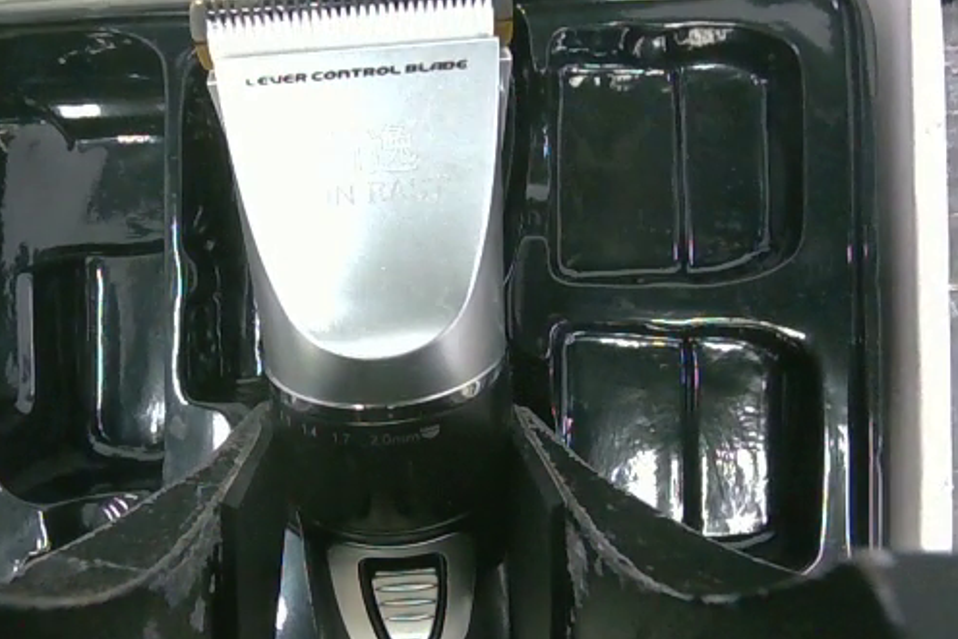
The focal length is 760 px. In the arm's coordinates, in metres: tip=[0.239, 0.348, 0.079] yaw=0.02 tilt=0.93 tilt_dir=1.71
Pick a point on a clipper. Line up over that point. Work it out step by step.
Clipper: at (370, 221)
Going straight down, the gripper lands at: (398, 425)
Error right in the picture ≈ 0.005 m (measured in the arm's xy plane; from this camera angle, the point appears left of the landing spot)
Error up in the picture ≈ 0.031 m
Picture right, in the arm's axes = (cos(yaw), sin(yaw)) = (cos(0.02), sin(0.02)) = (1.000, 0.020)
Picture up, in the arm's axes = (-sin(yaw), cos(yaw)) = (-0.020, 1.000)
Move = error right · picture right + error up · picture up = 0.005 · (1.000, 0.020) + 0.031 · (-0.020, 1.000) = (0.004, 0.031) m
Target = tip + move = (0.239, 0.348) + (0.004, 0.031) = (0.243, 0.379) m
Length of the move = √(0.004² + 0.031²) = 0.031 m
Lined up before the move (within 0.02 m)? 0.031 ≥ 0.02, so no
